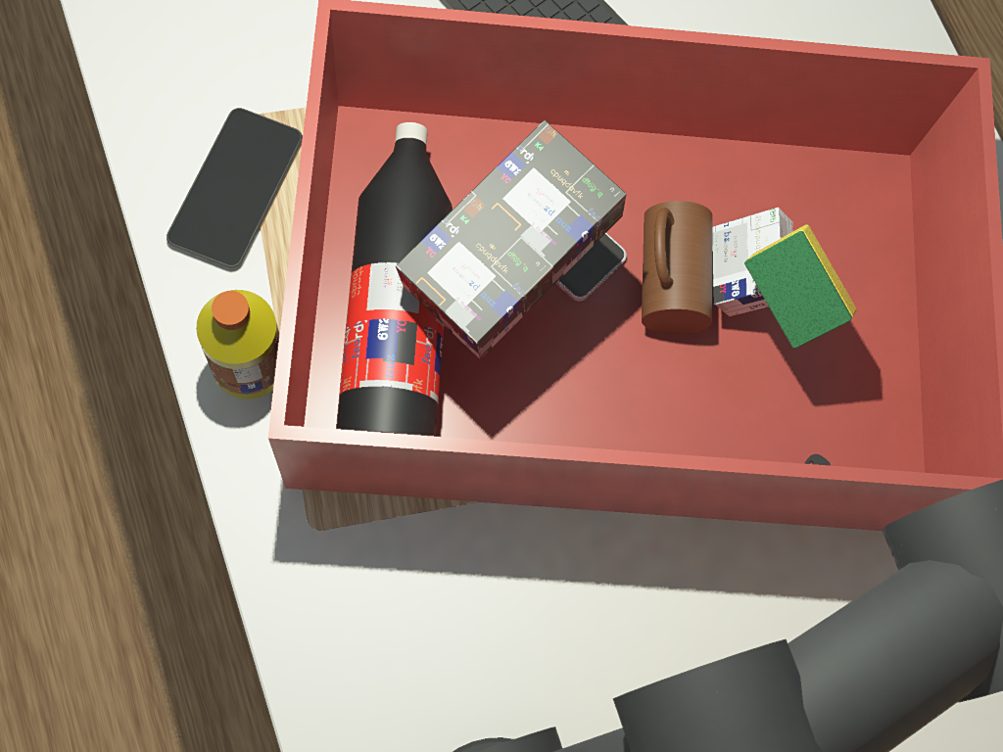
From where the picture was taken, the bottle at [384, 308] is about 1.16 m away.
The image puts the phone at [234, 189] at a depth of 1.27 m.
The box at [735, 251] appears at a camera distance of 1.24 m.
